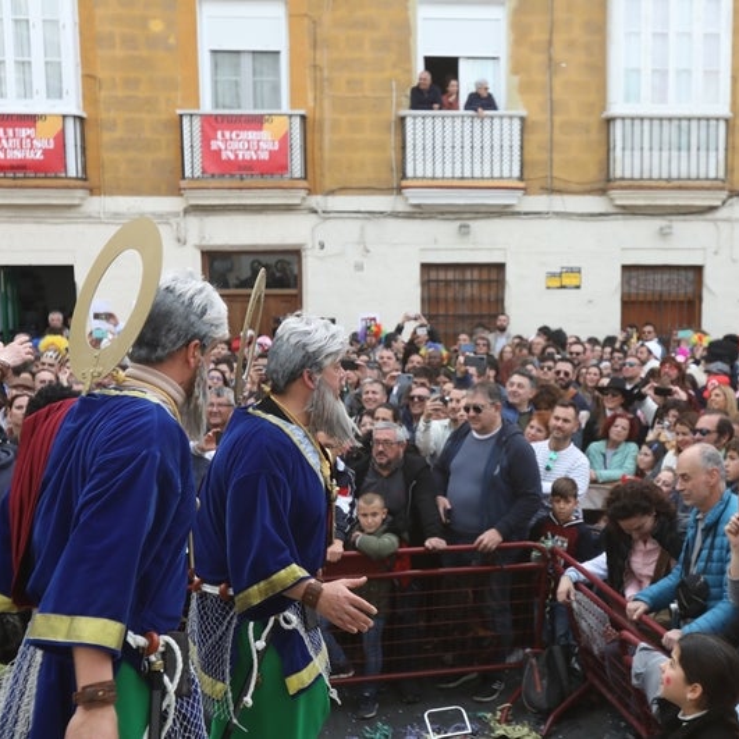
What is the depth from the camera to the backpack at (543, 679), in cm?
502.3
